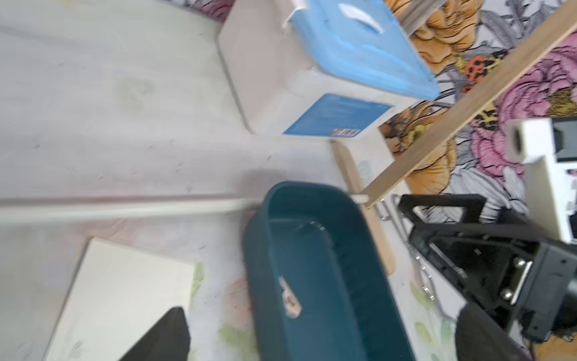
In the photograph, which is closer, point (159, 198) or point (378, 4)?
point (159, 198)

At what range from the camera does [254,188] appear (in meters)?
0.455

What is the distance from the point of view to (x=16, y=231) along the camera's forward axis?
29.3 centimetres

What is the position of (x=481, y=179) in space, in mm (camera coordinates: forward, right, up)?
(680, 410, 3)

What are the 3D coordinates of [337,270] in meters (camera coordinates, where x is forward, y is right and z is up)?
(0.462, 0.067, -0.109)

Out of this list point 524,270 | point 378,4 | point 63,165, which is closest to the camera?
point 524,270

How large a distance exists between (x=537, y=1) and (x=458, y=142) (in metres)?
0.304

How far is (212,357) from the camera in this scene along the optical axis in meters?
0.332

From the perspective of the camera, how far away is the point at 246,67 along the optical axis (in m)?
0.485

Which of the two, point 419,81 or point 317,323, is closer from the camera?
point 317,323

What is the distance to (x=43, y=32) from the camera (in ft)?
1.254

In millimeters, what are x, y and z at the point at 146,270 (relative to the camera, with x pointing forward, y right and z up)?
(333, -124, -72)

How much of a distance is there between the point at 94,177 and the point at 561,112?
2.399 feet

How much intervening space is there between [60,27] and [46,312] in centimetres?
29.0

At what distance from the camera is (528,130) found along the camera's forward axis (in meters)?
0.230

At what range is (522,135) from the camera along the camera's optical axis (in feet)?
0.766

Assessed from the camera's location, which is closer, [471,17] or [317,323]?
[317,323]

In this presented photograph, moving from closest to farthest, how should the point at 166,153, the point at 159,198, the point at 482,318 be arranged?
the point at 482,318 < the point at 159,198 < the point at 166,153

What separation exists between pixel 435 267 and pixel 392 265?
1.018ft

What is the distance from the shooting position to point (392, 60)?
1.574 feet

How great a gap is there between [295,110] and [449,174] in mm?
455

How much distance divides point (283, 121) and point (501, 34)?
1.712 ft

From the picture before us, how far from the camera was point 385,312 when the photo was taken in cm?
41.1
